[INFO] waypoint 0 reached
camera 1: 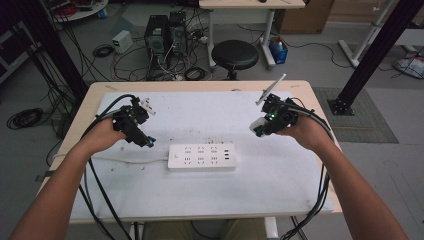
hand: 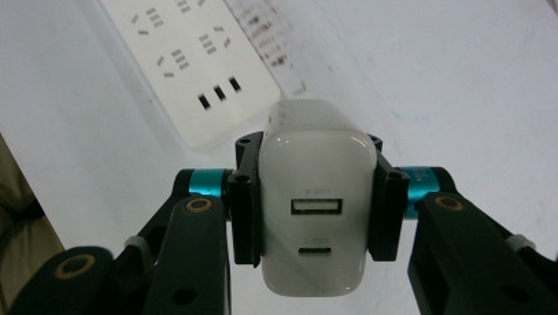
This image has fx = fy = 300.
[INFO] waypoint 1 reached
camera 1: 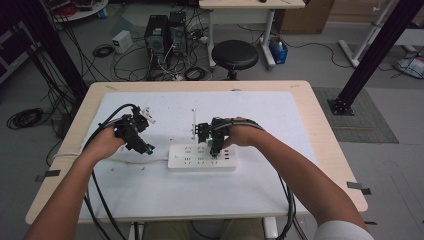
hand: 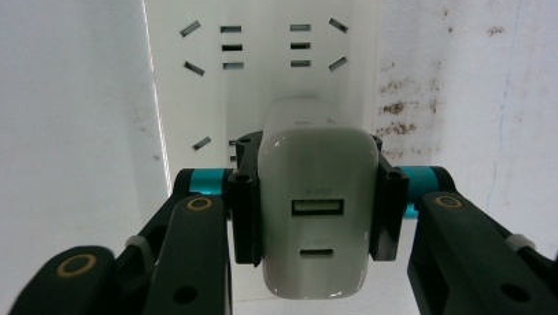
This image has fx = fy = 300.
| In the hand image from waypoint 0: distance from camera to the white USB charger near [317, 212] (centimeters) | 8.7 |
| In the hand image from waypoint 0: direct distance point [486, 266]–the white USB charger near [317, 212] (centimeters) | 4.2 |
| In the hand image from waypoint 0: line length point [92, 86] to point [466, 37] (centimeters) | 35.0 |
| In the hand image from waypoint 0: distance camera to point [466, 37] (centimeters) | 28.7 |
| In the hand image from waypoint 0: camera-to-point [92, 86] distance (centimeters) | 25.7 |
